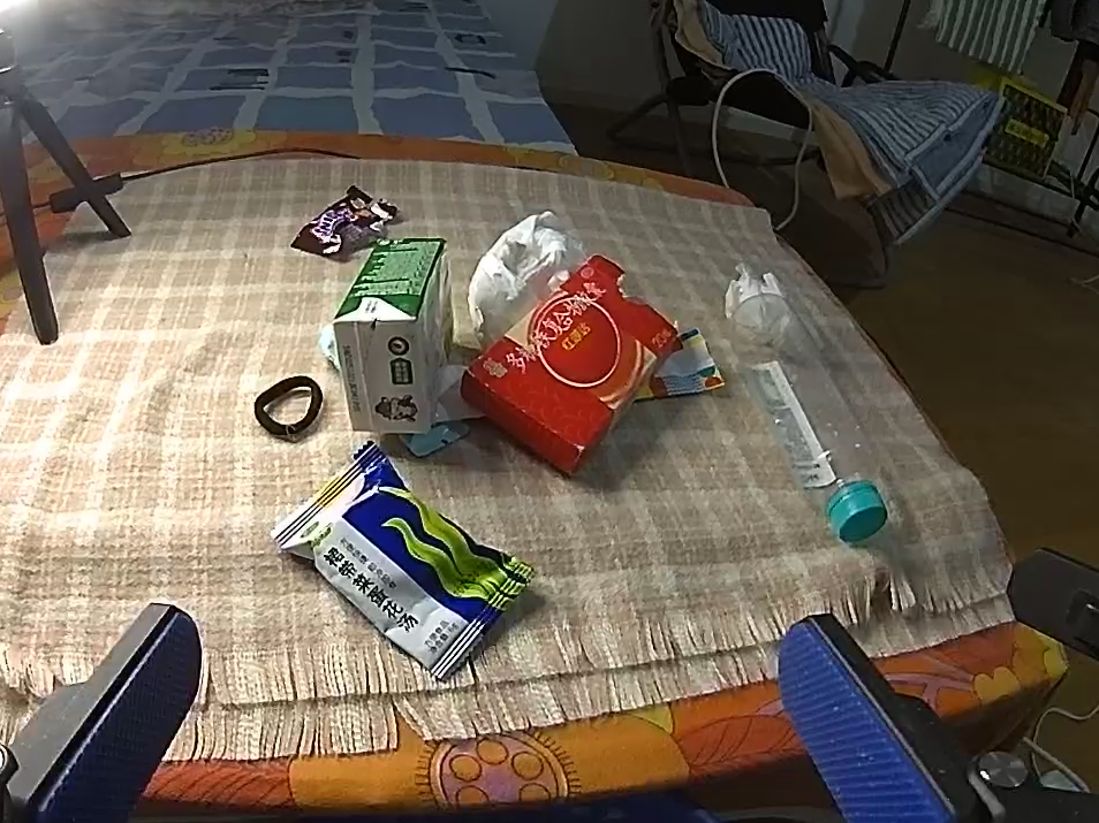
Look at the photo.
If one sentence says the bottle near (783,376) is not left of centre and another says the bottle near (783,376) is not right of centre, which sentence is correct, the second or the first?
the first
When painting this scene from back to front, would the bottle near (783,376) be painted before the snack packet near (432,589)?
yes
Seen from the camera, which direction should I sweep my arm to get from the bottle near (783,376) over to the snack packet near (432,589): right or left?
left
